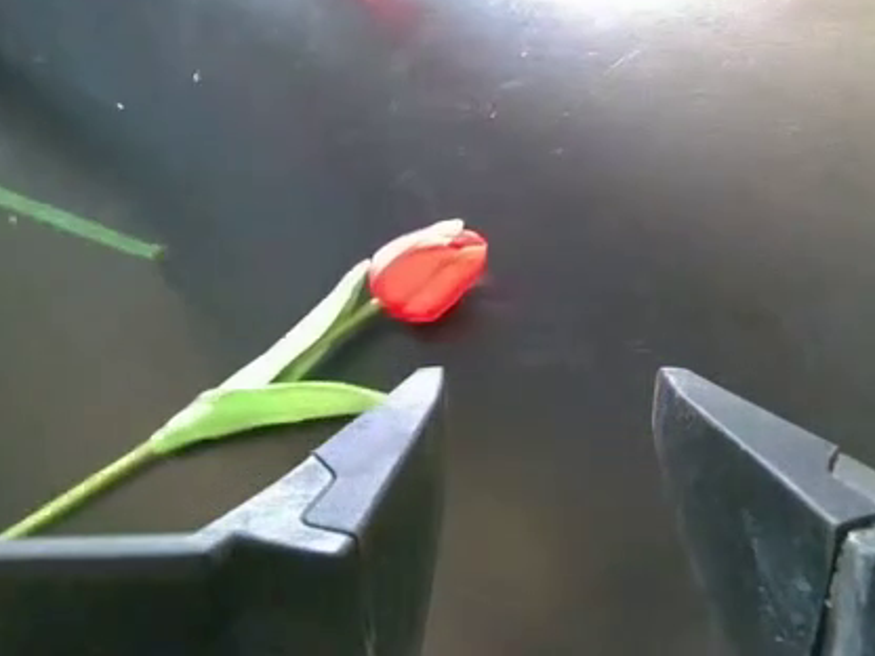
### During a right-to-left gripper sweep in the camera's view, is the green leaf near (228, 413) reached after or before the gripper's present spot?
after

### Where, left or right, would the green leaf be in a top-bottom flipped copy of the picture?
left

